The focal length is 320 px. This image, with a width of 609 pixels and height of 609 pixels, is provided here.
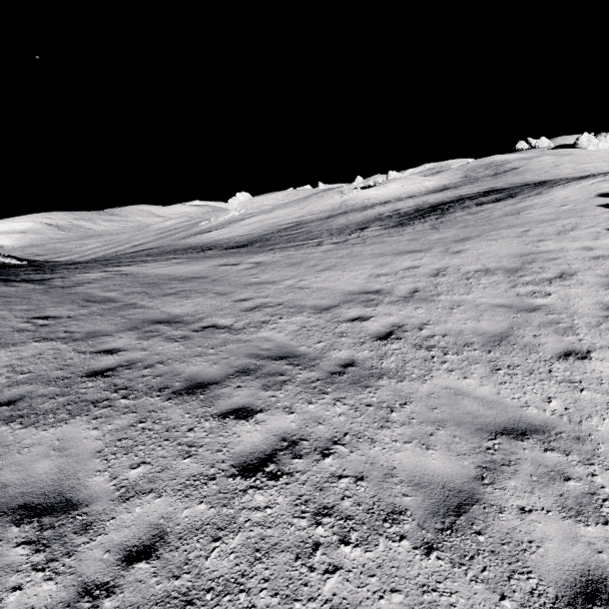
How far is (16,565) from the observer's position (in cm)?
295

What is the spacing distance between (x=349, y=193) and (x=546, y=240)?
3653 cm

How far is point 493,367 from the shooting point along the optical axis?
5.62 m

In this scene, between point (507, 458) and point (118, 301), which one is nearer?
point (507, 458)

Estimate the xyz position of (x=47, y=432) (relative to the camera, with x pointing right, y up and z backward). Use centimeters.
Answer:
(-365, -182, -455)

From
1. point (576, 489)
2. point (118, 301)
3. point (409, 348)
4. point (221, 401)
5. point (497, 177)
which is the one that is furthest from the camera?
point (497, 177)

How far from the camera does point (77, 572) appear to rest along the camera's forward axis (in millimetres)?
2881

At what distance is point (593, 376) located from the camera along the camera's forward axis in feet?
16.9

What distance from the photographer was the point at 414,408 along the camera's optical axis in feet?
16.0

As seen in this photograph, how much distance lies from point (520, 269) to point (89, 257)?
77.1 metres

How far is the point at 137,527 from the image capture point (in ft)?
10.7

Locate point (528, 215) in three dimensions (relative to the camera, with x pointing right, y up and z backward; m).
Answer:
(10.21, 4.08, -14.54)

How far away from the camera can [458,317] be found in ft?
24.4

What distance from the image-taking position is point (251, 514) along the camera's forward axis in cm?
335

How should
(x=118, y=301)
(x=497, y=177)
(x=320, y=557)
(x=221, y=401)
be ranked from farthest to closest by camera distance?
1. (x=497, y=177)
2. (x=118, y=301)
3. (x=221, y=401)
4. (x=320, y=557)

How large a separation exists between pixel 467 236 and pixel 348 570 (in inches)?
533

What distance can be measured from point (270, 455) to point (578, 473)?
11.8 ft

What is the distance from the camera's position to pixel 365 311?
8291mm

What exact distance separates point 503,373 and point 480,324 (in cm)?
180

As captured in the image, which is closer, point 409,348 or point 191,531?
point 191,531

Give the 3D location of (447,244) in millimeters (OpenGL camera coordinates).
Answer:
(5756, 2436, -12829)

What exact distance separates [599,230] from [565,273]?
448cm

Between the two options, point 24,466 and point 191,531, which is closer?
point 191,531
